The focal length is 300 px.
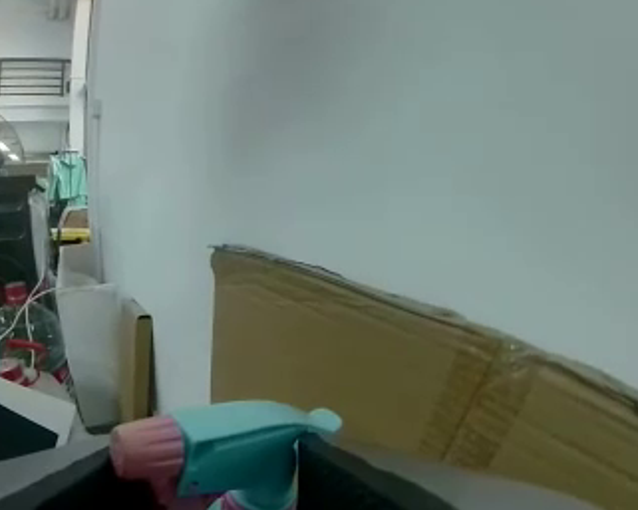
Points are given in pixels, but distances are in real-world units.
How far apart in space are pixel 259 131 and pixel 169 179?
0.282 m

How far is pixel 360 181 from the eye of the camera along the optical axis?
220 millimetres

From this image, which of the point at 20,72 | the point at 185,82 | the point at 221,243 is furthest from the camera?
the point at 20,72

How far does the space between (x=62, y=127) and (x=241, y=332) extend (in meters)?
6.884

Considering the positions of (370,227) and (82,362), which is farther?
(82,362)

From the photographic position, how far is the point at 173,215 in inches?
19.11

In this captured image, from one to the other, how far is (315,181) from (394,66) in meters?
0.104

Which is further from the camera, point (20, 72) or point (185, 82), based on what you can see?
point (20, 72)

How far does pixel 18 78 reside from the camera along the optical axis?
11.431ft

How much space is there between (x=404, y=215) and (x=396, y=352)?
0.282 feet

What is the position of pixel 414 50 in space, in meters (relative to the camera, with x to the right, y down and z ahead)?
(0.067, -0.130, 0.181)

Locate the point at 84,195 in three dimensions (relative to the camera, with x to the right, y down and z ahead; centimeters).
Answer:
(-332.6, -97.5, 344.2)

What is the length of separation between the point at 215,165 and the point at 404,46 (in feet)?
0.867

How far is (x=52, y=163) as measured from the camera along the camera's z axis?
10.562ft

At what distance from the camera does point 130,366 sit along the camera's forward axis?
0.687 meters

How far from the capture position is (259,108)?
29.3 cm

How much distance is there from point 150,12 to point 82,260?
4.805 ft

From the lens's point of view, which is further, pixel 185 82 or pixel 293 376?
pixel 185 82

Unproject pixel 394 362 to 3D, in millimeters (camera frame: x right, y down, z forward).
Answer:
(50, 66, 188)

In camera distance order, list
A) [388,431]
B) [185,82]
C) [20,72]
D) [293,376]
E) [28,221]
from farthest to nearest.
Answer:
[20,72] → [28,221] → [185,82] → [293,376] → [388,431]

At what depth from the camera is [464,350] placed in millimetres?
158

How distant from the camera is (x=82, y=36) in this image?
3635mm

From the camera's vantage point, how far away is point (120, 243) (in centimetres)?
91.1
